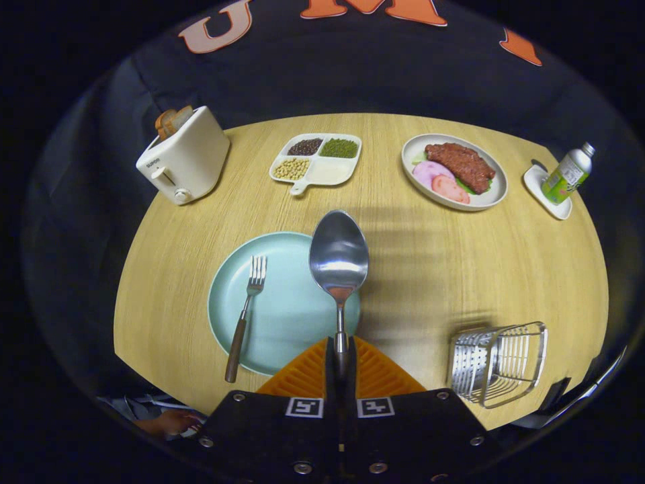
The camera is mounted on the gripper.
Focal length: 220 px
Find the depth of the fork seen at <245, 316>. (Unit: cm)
Approx. 27 centimetres.
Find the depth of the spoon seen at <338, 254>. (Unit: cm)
Approx. 17 centimetres.
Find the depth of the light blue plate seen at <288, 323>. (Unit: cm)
Approx. 27 centimetres.
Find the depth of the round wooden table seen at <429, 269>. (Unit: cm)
Approx. 28 centimetres.
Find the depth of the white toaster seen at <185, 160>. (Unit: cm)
Approx. 34 centimetres.
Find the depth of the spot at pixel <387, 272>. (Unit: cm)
Approx. 29 centimetres.
